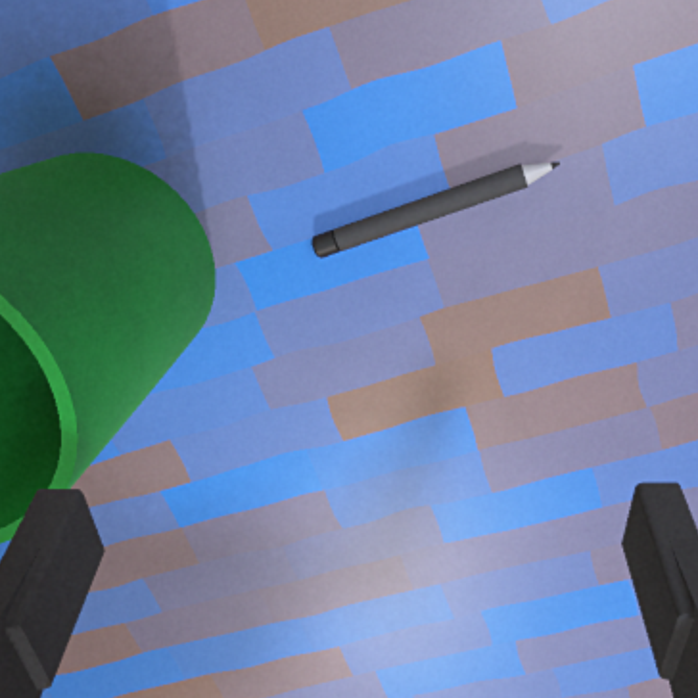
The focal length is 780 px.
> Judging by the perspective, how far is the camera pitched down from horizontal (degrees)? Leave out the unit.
67
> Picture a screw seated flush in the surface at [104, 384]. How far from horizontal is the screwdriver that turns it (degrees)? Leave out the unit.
0
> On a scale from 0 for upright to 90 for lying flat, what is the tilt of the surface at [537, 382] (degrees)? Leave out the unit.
90
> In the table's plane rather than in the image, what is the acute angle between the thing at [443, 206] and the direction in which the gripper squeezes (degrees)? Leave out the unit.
19
